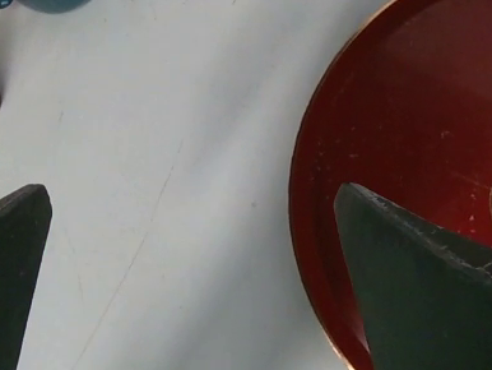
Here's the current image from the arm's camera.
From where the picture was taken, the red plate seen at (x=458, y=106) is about 30.5 cm away.
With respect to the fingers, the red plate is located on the right.
